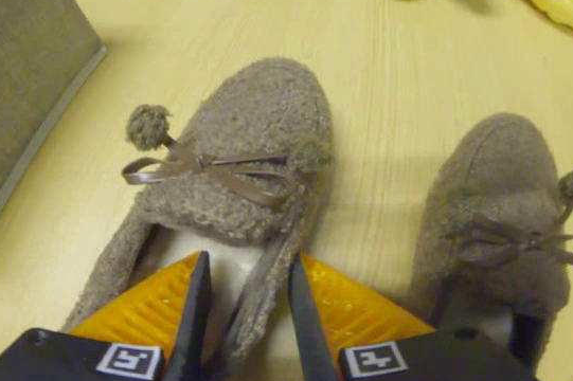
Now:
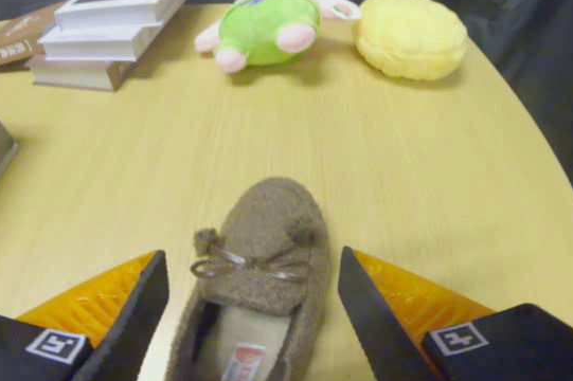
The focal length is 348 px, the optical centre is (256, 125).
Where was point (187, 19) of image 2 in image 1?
out of view
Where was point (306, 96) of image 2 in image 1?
[480, 24]
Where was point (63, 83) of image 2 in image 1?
out of view
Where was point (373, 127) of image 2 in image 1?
[550, 73]
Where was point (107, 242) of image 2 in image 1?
hidden
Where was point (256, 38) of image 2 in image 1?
out of view
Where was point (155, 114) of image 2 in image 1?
[298, 20]
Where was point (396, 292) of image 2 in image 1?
on the gripper
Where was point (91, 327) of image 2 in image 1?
on the gripper
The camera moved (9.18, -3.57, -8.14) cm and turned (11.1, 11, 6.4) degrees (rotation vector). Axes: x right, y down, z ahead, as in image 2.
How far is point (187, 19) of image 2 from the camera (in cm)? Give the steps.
In image 1: out of view, so can't triangulate
Depth ≈ 61.0 cm
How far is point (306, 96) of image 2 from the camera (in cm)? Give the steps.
In image 1: (480, 24)
Lens distortion: too large to triangulate
Depth ≈ 42.2 cm
